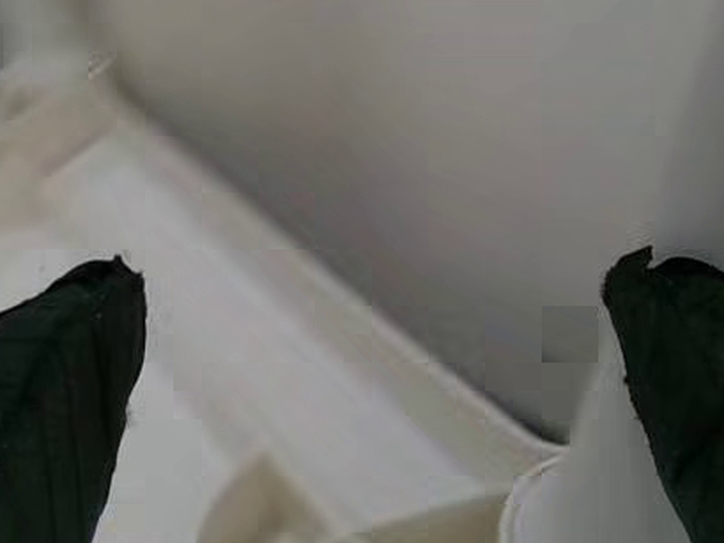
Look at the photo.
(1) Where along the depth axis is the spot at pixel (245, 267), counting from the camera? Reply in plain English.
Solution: Estimated at 25.7 cm.
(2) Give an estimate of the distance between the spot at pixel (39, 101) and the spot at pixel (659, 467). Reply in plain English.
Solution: They're about 29.4 cm apart.
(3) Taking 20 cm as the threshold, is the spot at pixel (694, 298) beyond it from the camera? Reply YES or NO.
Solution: NO
